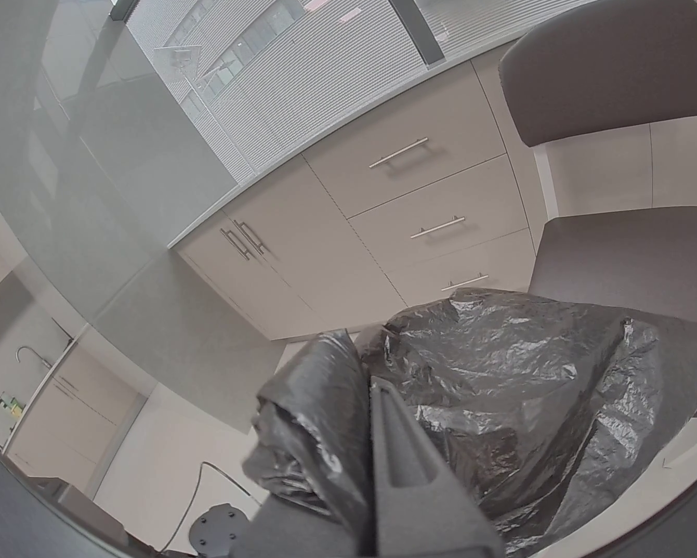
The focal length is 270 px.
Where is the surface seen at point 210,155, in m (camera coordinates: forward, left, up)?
(1.291, 0.770, 0.658)

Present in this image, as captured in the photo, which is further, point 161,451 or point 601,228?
point 161,451

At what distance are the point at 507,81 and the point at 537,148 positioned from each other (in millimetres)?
144

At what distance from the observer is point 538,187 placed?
534 mm

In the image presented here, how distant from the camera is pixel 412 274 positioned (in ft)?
2.724

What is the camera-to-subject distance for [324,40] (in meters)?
0.753

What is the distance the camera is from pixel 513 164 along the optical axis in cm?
51.4

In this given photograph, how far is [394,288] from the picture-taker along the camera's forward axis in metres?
0.892

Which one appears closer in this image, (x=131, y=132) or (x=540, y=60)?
(x=540, y=60)

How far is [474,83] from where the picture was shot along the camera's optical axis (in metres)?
0.419

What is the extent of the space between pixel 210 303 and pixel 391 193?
95.0 centimetres

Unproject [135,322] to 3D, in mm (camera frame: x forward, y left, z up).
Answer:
(862, 797, -184)

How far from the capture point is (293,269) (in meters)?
0.947

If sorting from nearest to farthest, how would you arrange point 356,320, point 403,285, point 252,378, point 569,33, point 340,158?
point 569,33 < point 340,158 < point 403,285 < point 356,320 < point 252,378

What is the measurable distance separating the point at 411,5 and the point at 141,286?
1.402 m

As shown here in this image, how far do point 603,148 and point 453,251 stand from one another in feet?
1.554

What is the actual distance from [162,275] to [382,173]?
0.967 metres

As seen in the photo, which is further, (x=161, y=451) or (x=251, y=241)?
(x=161, y=451)

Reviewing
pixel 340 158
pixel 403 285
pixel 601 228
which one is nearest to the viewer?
pixel 601 228

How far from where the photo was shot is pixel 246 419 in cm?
116.1

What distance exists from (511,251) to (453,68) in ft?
1.659

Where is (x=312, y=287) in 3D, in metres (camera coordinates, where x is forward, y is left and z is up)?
(0.992, 0.132, -0.033)

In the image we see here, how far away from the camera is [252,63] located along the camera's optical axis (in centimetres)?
88.6
